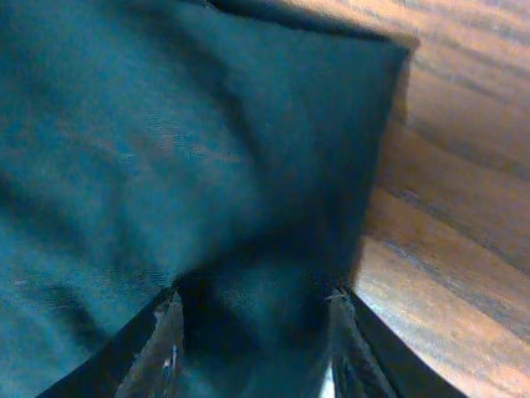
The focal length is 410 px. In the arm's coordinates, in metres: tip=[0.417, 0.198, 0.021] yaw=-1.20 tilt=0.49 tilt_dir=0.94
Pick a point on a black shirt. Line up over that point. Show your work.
Black shirt: pixel (111, 137)
Spot straight below the gripper: (276, 294)
Error right in the picture ≈ -0.052 m
Error up in the picture ≈ 0.046 m
Picture right, in the arm's axes = (cos(yaw), sin(yaw)) = (cos(-1.20), sin(-1.20)) = (0.362, -0.932)
Picture up, in the arm's axes = (-sin(yaw), cos(yaw)) = (0.932, 0.362)
Move = error right × picture right + error up × picture up = -0.052 × (0.362, -0.932) + 0.046 × (0.932, 0.362) = (0.024, 0.065) m
Goal = tip + move = (0.417, 0.198) + (0.024, 0.065) = (0.441, 0.263) m
Distance to move = √(0.024² + 0.065²) = 0.069 m
Lined up before moving (within 0.02 m)? 0.069 ≥ 0.02, so no
